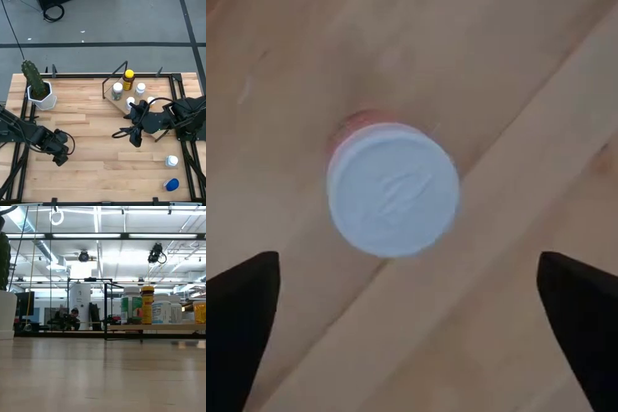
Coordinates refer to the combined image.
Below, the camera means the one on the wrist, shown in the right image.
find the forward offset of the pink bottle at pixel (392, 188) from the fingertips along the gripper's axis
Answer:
1.7 cm
